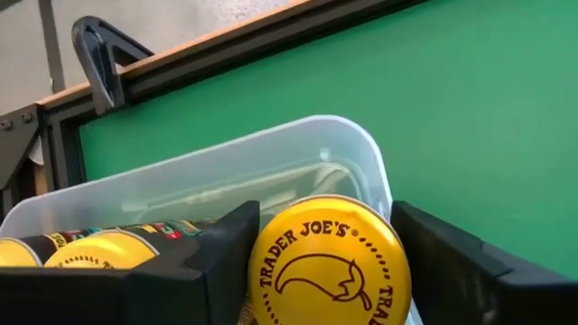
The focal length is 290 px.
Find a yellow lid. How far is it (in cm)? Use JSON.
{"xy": [330, 267], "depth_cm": 7.7}
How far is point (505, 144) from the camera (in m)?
0.18
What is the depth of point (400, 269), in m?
0.07
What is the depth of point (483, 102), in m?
0.18
